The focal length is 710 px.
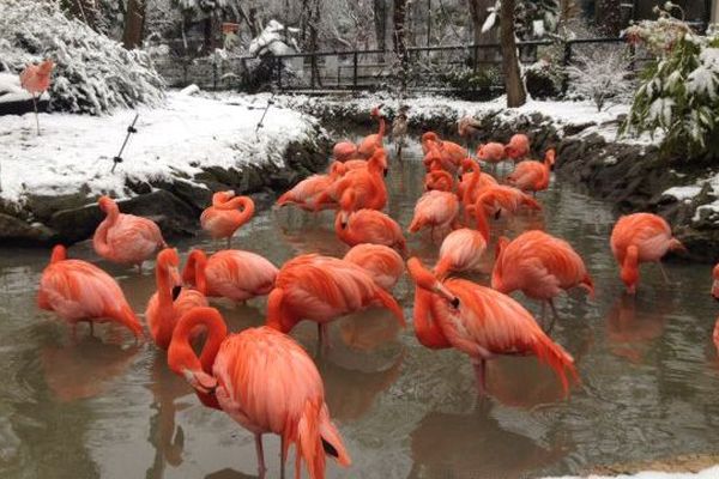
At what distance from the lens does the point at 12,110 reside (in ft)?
30.1

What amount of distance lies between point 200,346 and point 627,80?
13.0 metres

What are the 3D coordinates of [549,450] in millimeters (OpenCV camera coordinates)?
(869, 967, 3236)

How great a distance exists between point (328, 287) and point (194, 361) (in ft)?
3.75

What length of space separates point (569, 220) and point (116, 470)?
6373 mm

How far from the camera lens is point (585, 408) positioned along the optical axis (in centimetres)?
363

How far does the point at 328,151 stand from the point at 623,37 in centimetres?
830

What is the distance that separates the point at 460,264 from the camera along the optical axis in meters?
5.49

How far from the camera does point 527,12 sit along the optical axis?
23.4 metres

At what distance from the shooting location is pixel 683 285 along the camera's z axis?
5.71 m

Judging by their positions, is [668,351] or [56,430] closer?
[56,430]

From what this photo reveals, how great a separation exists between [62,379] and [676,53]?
6.96 metres

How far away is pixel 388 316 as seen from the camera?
5.04 meters

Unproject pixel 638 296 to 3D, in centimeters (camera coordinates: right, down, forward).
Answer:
(215, 44, 547)

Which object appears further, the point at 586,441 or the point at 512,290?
the point at 512,290

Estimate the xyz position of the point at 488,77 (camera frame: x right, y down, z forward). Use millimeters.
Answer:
(3751, -4728, 20609)

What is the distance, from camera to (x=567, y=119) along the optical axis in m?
13.7

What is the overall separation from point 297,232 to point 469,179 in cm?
197

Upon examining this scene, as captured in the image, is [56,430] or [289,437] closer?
[289,437]

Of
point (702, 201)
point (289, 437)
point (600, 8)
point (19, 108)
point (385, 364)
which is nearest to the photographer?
point (289, 437)

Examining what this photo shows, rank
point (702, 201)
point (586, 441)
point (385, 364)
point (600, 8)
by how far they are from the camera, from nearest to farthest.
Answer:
point (586, 441) < point (385, 364) < point (702, 201) < point (600, 8)

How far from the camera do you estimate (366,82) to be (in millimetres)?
27359

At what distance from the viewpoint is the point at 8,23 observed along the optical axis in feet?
33.5
